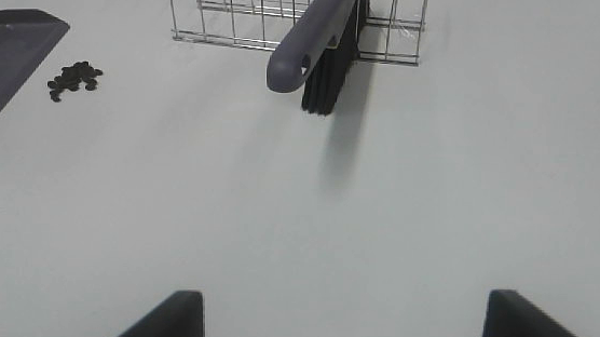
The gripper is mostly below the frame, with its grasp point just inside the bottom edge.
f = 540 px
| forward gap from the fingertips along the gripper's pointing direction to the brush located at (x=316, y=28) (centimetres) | 36.2 |
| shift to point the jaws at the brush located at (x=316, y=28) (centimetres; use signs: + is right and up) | [-1.5, 3.5] |
